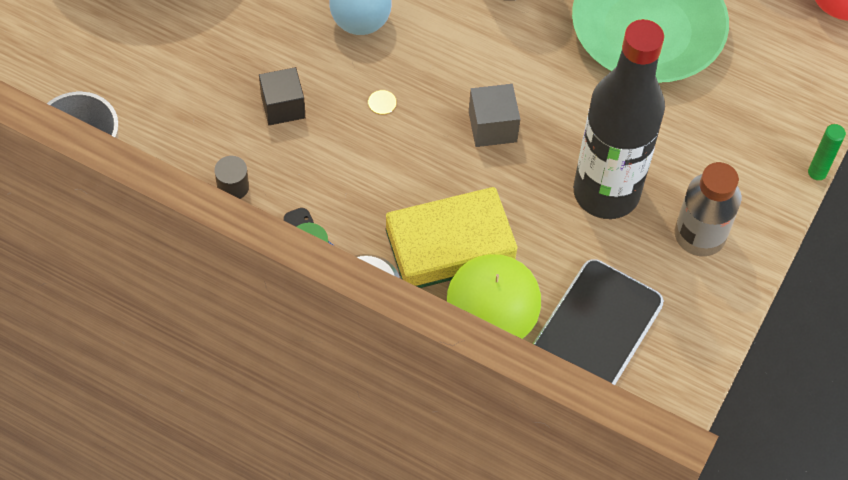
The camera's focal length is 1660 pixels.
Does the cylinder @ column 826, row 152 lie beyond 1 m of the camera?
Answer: yes
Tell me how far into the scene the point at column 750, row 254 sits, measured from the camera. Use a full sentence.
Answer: Looking through the camera, the point at column 750, row 254 is about 1.43 m away.
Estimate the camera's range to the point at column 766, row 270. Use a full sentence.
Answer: From the viewpoint of this photo, the point at column 766, row 270 is 1.42 m away.
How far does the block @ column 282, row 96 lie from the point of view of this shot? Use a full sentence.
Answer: The range from the camera to the block @ column 282, row 96 is 1.46 m.
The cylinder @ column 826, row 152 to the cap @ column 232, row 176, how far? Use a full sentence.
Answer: The straight-line distance between the cylinder @ column 826, row 152 and the cap @ column 232, row 176 is 0.51 m.
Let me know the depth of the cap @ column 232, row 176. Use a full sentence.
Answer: Along the camera's viewing axis, the cap @ column 232, row 176 is 1.42 m out.
